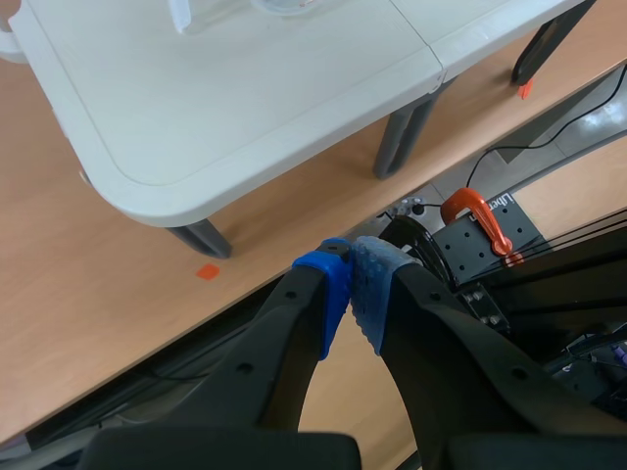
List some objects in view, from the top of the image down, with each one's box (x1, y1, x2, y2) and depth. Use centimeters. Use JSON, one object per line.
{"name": "white folding table", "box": [0, 0, 582, 258], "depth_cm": 28.2}
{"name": "orange clamp", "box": [441, 188, 513, 257], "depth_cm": 47.6}

